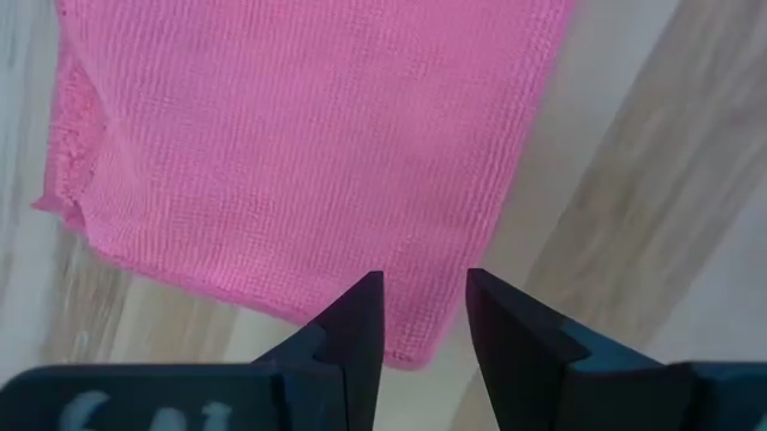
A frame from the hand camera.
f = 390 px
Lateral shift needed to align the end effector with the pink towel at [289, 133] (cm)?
left by 4.2
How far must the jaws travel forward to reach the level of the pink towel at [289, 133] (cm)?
3.2
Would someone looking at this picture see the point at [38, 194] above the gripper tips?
yes
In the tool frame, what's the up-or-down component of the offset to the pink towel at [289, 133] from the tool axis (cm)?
up by 3.9
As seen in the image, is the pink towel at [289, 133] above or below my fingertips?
above
